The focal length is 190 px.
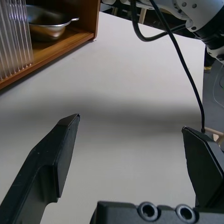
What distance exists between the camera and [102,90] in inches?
12.22

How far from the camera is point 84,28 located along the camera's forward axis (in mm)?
433

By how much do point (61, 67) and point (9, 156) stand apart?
0.195 meters

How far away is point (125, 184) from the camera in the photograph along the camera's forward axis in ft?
0.632

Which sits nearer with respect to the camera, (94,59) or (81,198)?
(81,198)

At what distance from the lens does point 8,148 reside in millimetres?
207

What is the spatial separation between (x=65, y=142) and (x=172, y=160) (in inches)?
6.92

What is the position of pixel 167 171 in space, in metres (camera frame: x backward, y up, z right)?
(-0.209, -0.069, 0.064)

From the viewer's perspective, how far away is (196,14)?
0.218 meters

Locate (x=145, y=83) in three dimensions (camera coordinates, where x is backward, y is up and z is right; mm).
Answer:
(-344, 54, 63)

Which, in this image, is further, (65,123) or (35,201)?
(65,123)

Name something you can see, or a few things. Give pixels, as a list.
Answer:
- silver metal bowl (48, 23)

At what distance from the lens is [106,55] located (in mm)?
403

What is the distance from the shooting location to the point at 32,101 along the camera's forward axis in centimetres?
26.6

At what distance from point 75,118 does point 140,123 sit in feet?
0.568

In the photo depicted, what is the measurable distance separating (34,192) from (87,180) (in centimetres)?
13.5

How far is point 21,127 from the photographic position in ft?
0.759

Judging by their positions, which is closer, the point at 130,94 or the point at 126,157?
the point at 126,157
